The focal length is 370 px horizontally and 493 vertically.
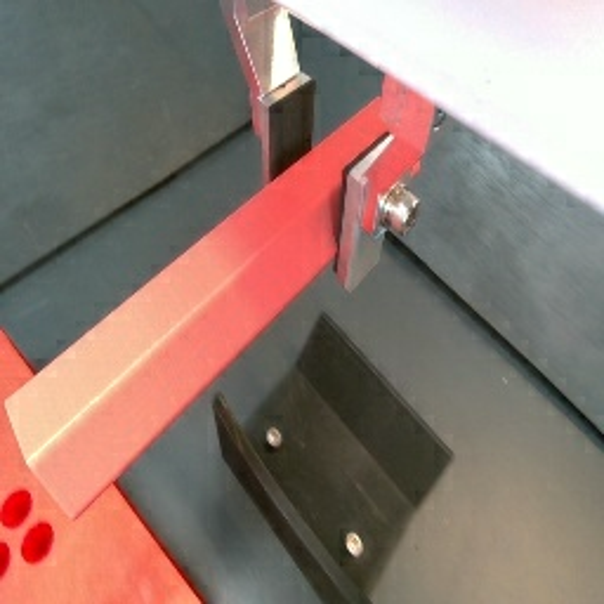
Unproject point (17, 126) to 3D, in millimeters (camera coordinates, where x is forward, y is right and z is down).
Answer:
(305, -231, -112)

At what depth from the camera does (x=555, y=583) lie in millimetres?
251

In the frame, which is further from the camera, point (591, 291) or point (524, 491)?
point (591, 291)

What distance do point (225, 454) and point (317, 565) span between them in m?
0.087

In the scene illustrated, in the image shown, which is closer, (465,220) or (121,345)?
(121,345)

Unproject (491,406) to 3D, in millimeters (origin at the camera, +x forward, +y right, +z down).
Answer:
(305, 164, 64)

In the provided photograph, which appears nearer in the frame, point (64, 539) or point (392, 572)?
point (64, 539)

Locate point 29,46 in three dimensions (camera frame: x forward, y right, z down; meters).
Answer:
(0.306, -0.221, -0.162)

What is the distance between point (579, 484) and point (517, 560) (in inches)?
2.96

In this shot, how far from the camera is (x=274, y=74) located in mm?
137

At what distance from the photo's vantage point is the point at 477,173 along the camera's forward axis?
33.4 cm

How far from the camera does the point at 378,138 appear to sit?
151 mm

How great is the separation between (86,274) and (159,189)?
0.322 ft

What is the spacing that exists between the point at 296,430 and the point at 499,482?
0.516 feet

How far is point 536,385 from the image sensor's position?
317mm

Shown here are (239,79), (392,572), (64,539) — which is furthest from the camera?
(239,79)

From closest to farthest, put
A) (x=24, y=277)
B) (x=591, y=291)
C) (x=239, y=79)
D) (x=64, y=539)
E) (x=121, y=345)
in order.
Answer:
(x=121, y=345) → (x=64, y=539) → (x=591, y=291) → (x=24, y=277) → (x=239, y=79)

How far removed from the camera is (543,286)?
0.312 metres

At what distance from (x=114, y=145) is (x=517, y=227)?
0.373 meters

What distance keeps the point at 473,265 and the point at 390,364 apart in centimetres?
10.6

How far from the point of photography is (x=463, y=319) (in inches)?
13.45

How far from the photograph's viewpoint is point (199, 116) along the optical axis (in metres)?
0.393

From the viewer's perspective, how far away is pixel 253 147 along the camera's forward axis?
42.3 centimetres
